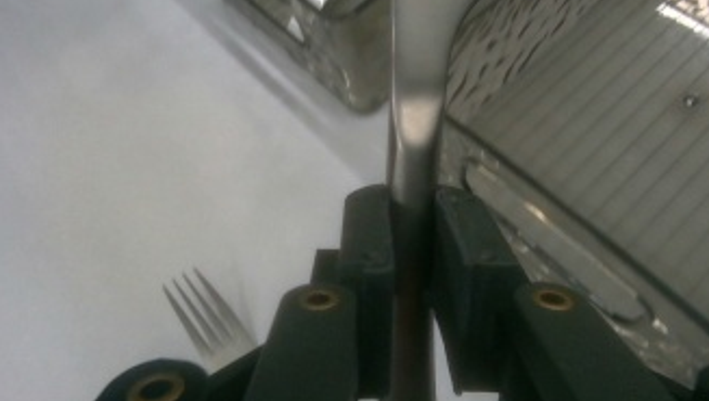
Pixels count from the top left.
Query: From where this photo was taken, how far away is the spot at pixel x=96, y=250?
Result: around 25.9 cm
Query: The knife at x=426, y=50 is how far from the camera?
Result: around 7.9 cm
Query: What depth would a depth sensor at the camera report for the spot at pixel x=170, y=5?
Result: around 32.6 cm
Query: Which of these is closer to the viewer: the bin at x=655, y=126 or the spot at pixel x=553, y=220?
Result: the spot at pixel x=553, y=220
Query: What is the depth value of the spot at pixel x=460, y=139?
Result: around 17.0 cm
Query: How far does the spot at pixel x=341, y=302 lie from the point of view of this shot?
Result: around 6.7 cm
